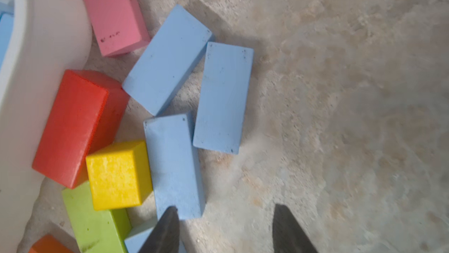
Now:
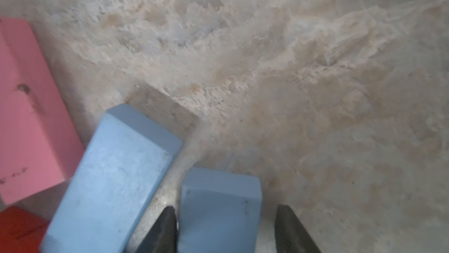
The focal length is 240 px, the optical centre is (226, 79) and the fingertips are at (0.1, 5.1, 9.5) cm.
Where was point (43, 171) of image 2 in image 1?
[129, 34]
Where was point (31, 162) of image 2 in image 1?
[122, 28]
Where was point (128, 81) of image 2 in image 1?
out of view
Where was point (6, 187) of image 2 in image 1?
[105, 44]
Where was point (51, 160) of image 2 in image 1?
[135, 28]
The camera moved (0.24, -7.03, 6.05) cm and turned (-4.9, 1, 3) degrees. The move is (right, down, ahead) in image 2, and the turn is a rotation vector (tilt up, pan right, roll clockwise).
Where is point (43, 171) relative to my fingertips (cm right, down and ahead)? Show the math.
In image 1: (129, 34)
Lens distortion: small, but non-square pixels can throw off triangulation
Depth: about 9.2 cm
Right of the camera: about -7.0 cm
Down from the camera: about 3.3 cm
Offset = (right, down, depth) - fingertips = (-7.0, 3.3, 9.2) - (0.1, 5.1, 9.5) = (-7.1, -1.8, -0.3) cm
Between the fingers? no
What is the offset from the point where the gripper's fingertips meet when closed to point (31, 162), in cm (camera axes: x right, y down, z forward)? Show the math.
In image 1: (122, 28)
Lens distortion: small, but non-square pixels can throw off triangulation
Depth: about 9.2 cm
Right of the camera: about -7.5 cm
Down from the camera: about 2.9 cm
Offset = (right, down, depth) - fingertips = (-7.5, 2.9, 9.2) - (0.1, 5.1, 9.5) = (-7.6, -2.2, -0.3) cm
Between the fingers? no
